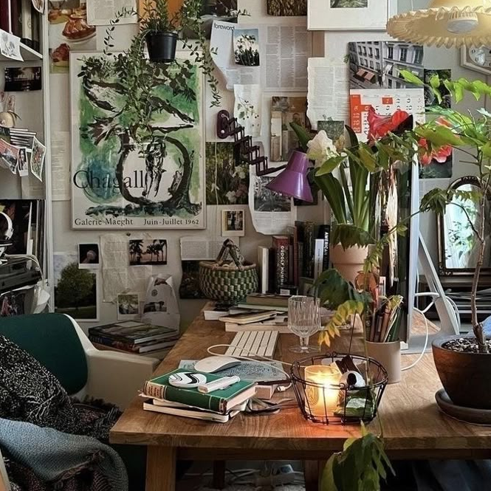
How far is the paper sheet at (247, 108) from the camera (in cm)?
270.1
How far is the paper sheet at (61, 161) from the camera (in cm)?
273.4
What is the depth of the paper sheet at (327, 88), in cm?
262.3
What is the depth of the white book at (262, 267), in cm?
263.5
